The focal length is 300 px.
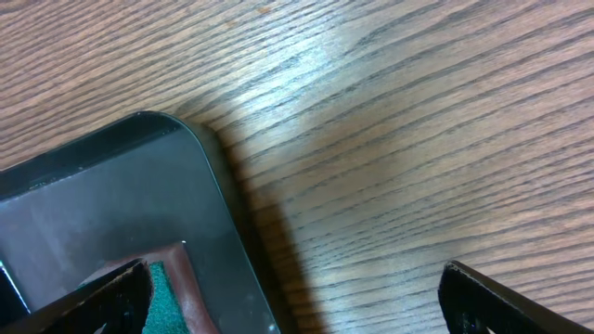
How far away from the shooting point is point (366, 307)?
18.2 cm

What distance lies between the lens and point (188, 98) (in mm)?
168

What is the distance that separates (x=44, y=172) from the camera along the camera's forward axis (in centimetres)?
16.8

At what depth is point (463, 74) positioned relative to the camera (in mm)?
151

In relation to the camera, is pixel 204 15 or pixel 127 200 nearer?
pixel 204 15

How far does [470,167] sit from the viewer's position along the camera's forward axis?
0.160 m

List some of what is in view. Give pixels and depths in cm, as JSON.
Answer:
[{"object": "sponge", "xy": [163, 297], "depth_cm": 16.0}]

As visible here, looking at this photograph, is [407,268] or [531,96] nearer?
[531,96]

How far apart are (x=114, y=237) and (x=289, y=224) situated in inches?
4.34

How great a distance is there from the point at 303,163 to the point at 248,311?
10.0 cm

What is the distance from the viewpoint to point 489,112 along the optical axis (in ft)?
0.503

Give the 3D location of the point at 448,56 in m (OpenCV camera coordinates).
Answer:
(0.078, -0.055, 0.150)

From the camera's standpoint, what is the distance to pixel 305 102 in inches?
6.37

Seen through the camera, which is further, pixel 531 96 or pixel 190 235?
pixel 190 235

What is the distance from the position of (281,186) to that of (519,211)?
130 mm

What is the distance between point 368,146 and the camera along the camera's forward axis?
16.3 cm

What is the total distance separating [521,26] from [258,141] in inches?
5.63

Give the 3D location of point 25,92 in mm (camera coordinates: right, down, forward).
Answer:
(-160, -44, 177)
